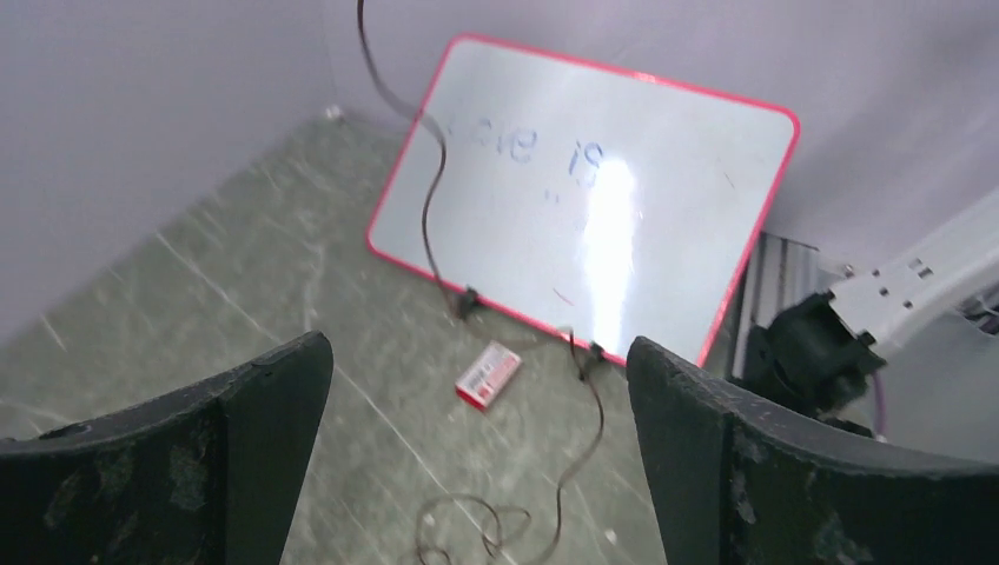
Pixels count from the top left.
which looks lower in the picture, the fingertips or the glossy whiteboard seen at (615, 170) the fingertips
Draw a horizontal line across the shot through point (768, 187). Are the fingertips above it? no
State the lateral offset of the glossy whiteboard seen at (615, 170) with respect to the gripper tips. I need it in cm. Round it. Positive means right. +13
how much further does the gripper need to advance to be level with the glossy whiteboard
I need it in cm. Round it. 36
